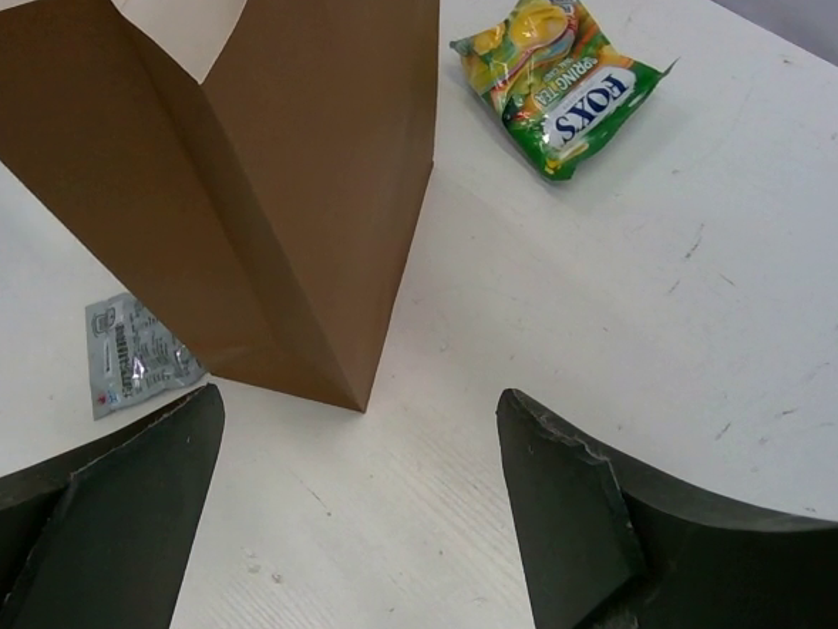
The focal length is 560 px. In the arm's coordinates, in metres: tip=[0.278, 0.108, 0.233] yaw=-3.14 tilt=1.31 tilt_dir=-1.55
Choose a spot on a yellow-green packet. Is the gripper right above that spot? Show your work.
Yellow-green packet: pixel (562, 83)
Going straight down, the gripper lands at: (387, 510)
Gap right in the image ≈ 0.133 m
Gap up in the image ≈ 0.312 m
Image right, in the arm's axes = (cos(yaw), sin(yaw)) = (cos(-3.14), sin(-3.14)) = (-1.000, -0.002)
Image up, in the arm's axes = (-sin(yaw), cos(yaw)) = (0.002, -1.000)
Move = gap right × image right + gap up × image up = 0.133 × (-1.000, -0.002) + 0.312 × (0.002, -1.000) = (-0.132, -0.312) m
Target = tip + move = (0.278, 0.108) + (-0.132, -0.312) = (0.146, -0.204) m
Distance to move = √((-0.132)² + (-0.312)²) = 0.339 m
Lined up (within 0.02 m)? 0.339 ≥ 0.02, so no
